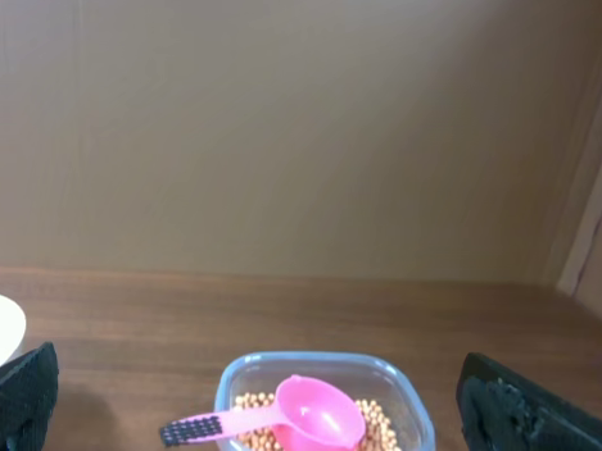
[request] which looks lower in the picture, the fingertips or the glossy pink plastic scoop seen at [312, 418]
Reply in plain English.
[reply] The glossy pink plastic scoop seen at [312, 418] is lower in the picture.
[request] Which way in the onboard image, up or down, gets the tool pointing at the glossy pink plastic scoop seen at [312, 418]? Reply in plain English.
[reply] In my own camera frame, to point at the glossy pink plastic scoop seen at [312, 418] I have to go down.
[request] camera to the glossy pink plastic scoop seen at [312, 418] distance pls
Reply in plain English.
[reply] In camera coordinates, the glossy pink plastic scoop seen at [312, 418] has a depth of 13.7 inches.
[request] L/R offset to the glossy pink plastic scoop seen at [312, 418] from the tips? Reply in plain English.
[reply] With respect to the gripper tips, the lateral displacement of the glossy pink plastic scoop seen at [312, 418] is 1.7 inches to the right.
